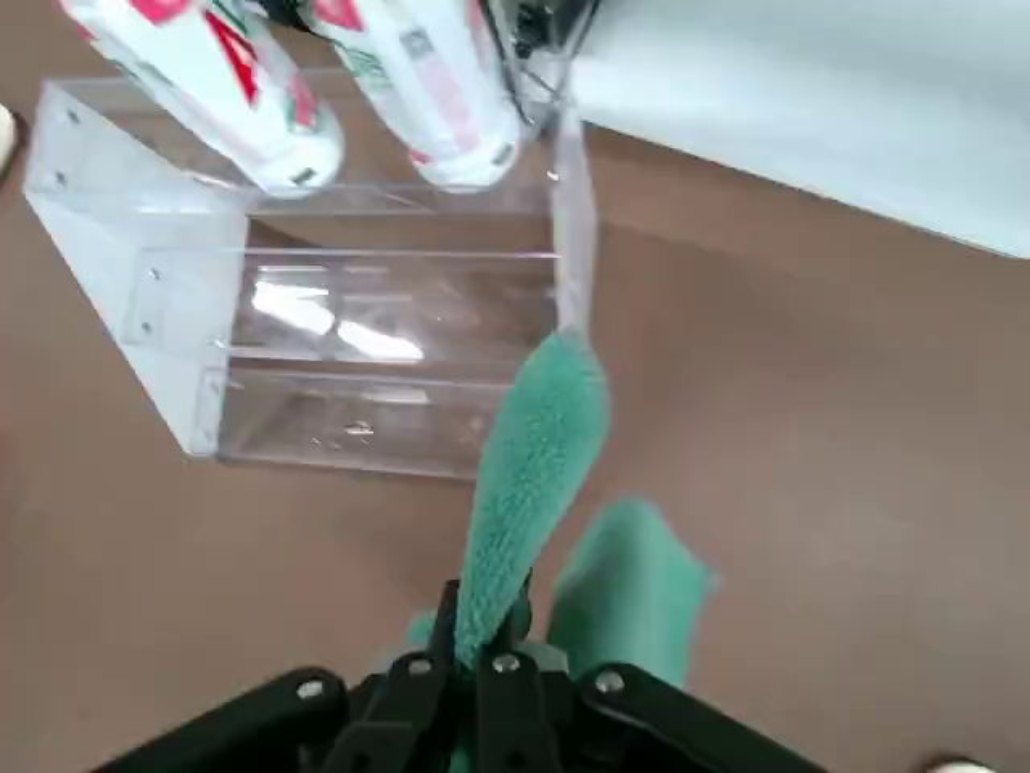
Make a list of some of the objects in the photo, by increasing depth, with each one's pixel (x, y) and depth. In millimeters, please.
white red bottle: [430, 71]; 263 mm
white red bottle: [214, 66]; 277 mm
white board: [913, 111]; 507 mm
clear acrylic rack: [382, 319]; 569 mm

